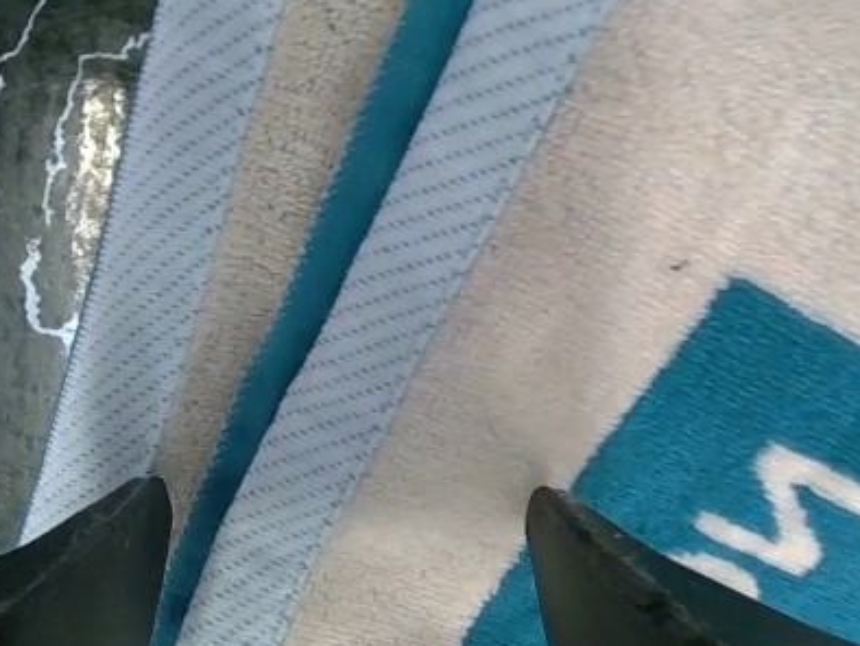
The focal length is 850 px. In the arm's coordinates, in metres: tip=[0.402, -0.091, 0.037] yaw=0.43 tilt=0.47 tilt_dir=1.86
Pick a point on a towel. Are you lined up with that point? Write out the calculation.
Towel: pixel (701, 265)
Spot straight below the gripper: (348, 513)
Error right in the image ≈ 0.057 m
Error up in the image ≈ 0.043 m
Image right, in the arm's axes = (cos(yaw), sin(yaw)) = (cos(0.43), sin(0.43)) = (0.909, 0.417)
Image up, in the arm's axes = (-sin(yaw), cos(yaw)) = (-0.417, 0.909)
Move = error right · image right + error up · image up = 0.057 · (0.909, 0.417) + 0.043 · (-0.417, 0.909) = (0.034, 0.063) m
Goal = tip + move = (0.402, -0.091) + (0.034, 0.063) = (0.436, -0.028) m
Distance to move = √(0.034² + 0.063²) = 0.072 m
Lined up (within 0.02 m)? 0.072 ≥ 0.02, so no
